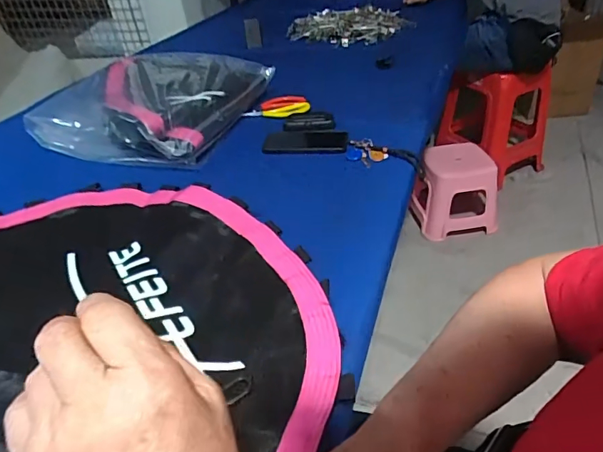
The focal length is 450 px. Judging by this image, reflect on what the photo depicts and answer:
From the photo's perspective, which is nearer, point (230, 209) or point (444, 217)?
point (230, 209)

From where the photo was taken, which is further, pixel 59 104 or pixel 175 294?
pixel 59 104

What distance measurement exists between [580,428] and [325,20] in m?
1.670

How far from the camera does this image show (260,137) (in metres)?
0.973

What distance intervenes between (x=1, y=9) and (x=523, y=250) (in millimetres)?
2690

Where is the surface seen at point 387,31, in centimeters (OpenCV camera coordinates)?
(32.3, -72.9, 167.5)

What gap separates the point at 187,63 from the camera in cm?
105.9

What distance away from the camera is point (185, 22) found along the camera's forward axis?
2201 mm

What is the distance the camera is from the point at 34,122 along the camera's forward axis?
0.952m

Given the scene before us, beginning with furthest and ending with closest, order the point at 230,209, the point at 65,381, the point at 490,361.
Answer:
the point at 230,209, the point at 490,361, the point at 65,381

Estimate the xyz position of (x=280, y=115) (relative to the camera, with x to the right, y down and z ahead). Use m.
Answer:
(-0.047, -0.256, 1.049)

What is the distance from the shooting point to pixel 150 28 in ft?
7.054

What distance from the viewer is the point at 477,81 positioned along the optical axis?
2078 mm

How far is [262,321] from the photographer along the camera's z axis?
55.1 cm

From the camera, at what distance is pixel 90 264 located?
67.8 centimetres

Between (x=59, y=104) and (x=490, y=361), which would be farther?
(x=59, y=104)

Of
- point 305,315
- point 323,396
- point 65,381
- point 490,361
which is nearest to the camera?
point 65,381

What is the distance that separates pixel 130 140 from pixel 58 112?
0.213 meters

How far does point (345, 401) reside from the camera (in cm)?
43.9

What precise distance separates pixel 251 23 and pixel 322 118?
2.374ft

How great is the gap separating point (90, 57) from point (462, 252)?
6.873ft

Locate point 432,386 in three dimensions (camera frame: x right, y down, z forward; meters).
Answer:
(0.092, 0.113, 0.307)

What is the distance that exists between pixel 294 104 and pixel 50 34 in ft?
6.239
